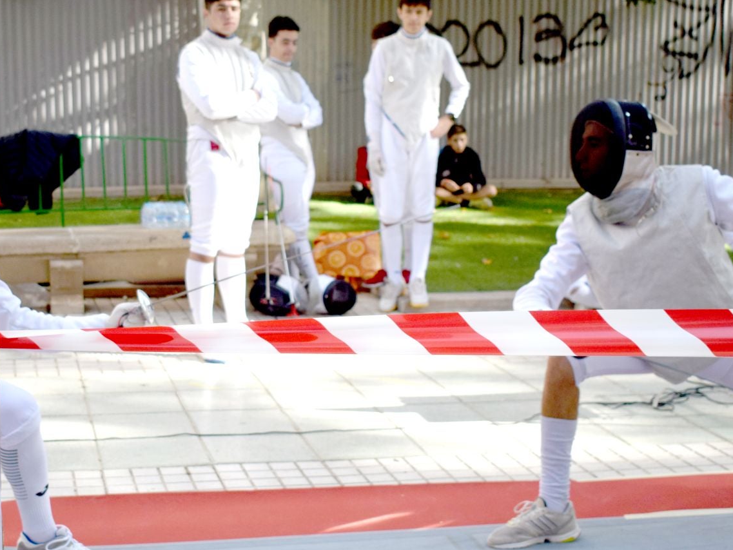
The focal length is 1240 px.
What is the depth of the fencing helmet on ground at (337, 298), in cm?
882.0
